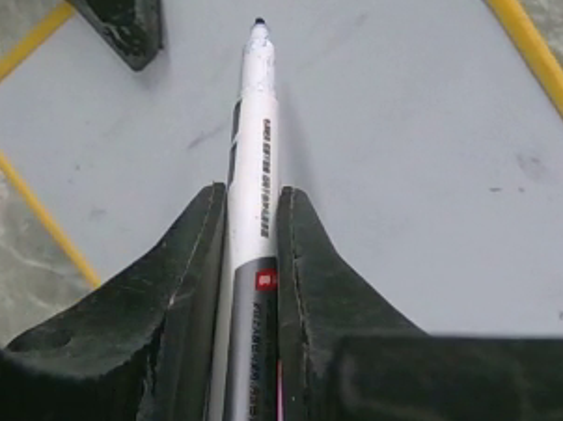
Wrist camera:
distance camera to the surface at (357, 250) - 236 mm
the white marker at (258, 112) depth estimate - 151 mm
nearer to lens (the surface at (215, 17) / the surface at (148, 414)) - The surface at (148, 414)
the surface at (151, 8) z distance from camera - 217 mm
